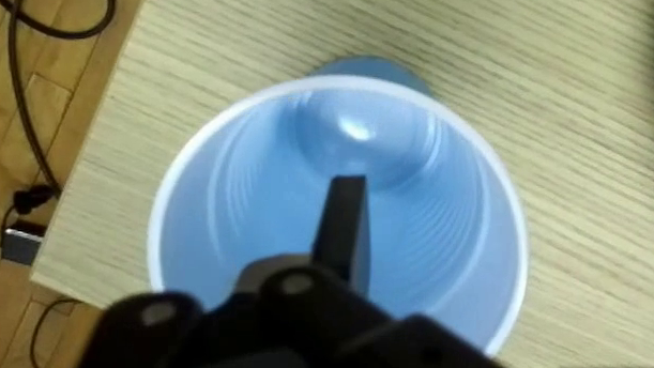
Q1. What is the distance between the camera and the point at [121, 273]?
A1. 337 mm

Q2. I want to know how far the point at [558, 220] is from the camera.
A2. 312 mm

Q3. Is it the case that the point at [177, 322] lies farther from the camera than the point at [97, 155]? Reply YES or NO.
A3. NO

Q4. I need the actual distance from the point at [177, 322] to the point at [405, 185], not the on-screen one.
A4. 194 mm

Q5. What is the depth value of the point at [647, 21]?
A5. 282 mm

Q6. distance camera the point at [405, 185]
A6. 298 mm

